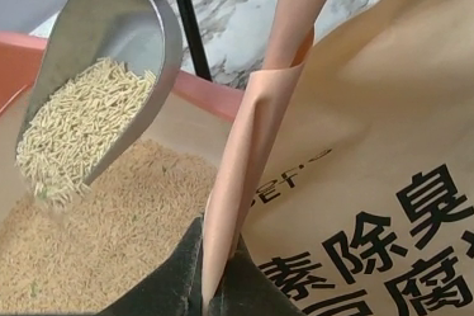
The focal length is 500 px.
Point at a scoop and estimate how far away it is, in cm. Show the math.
Position in the image: (117, 17)
Endpoints: (64, 8), (182, 48)
Apparent size = √((182 - 64)² + (48 - 8)²) = 125 px
Real size ≈ 7.2 cm
Distance = focal length × real size / apparent size = 500 × 7.2 / 125 = 28.8 cm
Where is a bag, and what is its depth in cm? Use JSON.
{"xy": [430, 193], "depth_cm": 15.3}
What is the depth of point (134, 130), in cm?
27.2
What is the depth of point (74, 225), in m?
0.46
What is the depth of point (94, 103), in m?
0.28
